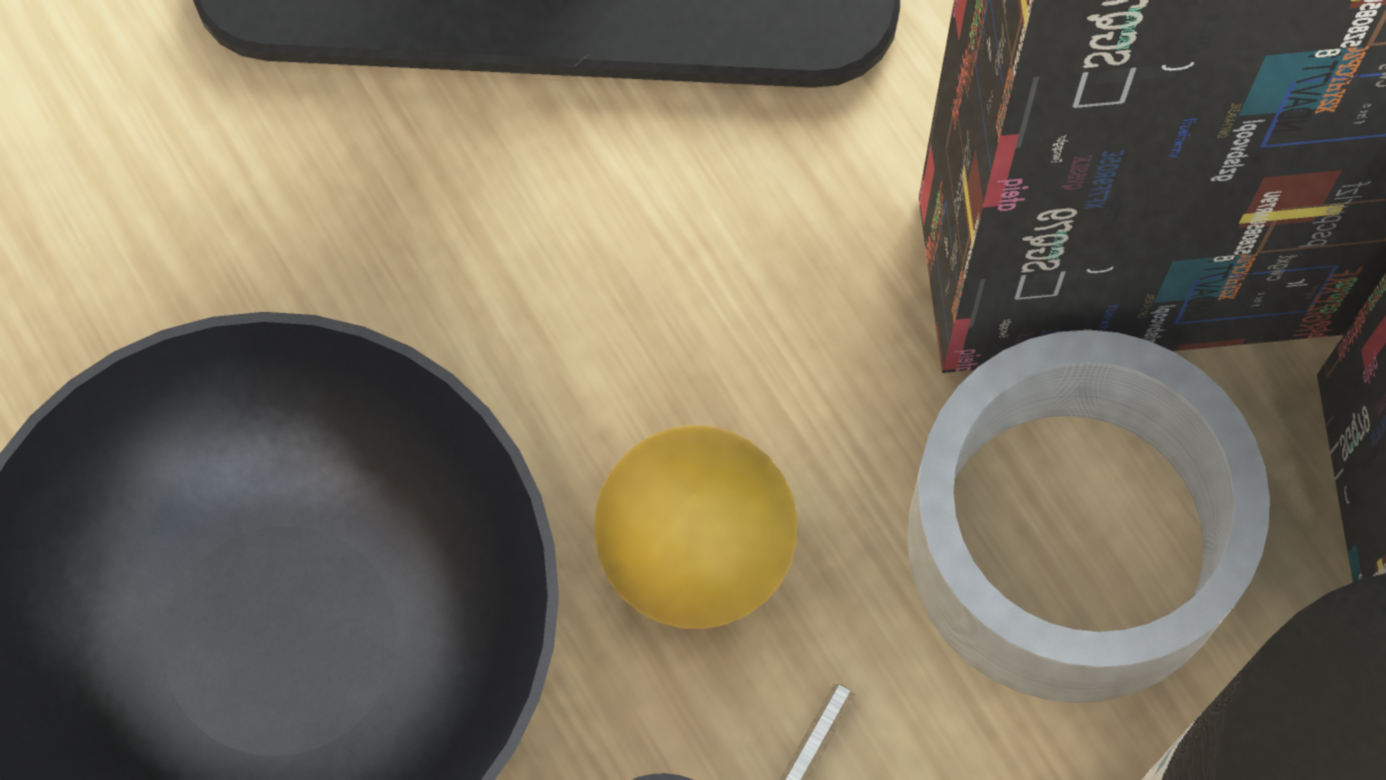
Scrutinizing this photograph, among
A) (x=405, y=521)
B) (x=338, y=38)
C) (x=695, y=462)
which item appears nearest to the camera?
(x=695, y=462)

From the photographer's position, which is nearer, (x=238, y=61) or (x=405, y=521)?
(x=405, y=521)

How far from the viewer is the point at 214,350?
0.708m

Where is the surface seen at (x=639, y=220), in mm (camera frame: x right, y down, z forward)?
(-16, -51, 762)

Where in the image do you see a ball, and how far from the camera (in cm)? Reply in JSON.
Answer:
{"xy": [695, 527], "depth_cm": 67.3}

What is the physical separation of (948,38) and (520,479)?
0.541ft

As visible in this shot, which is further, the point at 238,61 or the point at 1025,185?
the point at 238,61

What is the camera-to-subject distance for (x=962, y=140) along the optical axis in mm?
649

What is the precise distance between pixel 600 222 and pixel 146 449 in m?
0.151

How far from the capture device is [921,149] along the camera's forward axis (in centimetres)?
76.8

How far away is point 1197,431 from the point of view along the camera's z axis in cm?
69.9

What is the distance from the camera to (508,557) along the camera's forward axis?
0.701 meters

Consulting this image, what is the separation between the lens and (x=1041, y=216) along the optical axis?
633 millimetres

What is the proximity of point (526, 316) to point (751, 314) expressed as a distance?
67 millimetres

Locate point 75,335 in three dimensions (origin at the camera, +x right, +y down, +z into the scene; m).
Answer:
(-0.184, -0.016, 0.753)

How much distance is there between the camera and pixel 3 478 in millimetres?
689

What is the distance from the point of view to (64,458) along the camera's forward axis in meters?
0.705

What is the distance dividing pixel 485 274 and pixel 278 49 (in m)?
0.096
